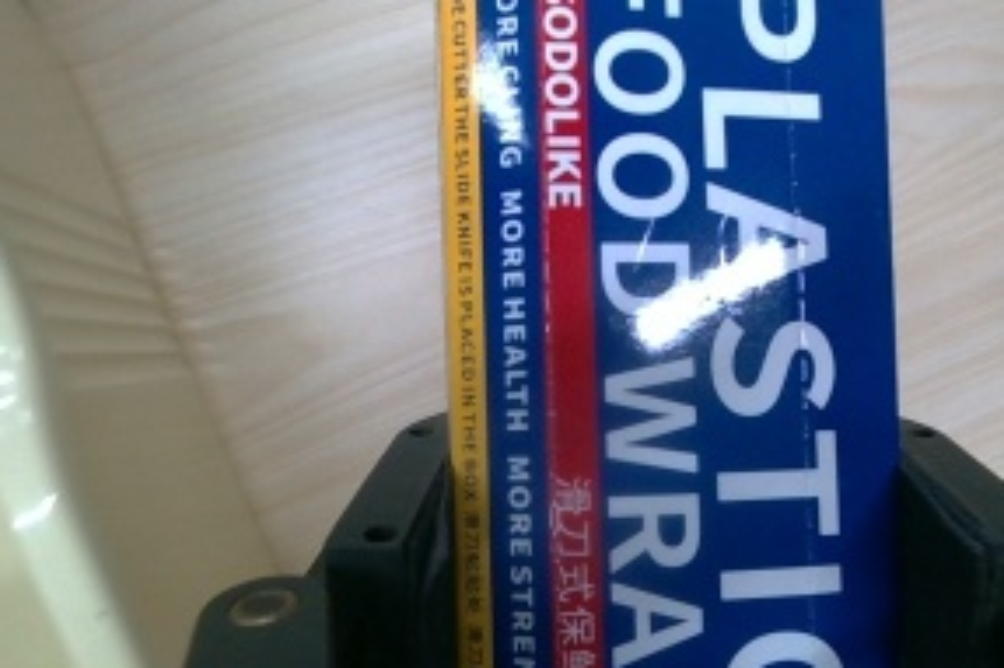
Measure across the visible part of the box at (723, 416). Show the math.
Actual size: about 5.1 cm
Edge pixels: (453, 424), (893, 411)
Apparent size = sqrt((893 - 453)^2 + (424 - 411)^2) = 440 px
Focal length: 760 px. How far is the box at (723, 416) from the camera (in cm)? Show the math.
Distance from the camera = focal length * actual size / apparent size = 760 * 5.1 / 440 = 8.8 cm
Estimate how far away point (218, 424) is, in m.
0.284
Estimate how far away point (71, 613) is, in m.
0.136
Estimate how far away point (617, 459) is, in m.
0.085
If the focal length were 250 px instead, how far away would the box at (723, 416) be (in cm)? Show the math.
Distance from the camera = focal length * actual size / apparent size = 250 * 5.1 / 440 = 2.9 cm
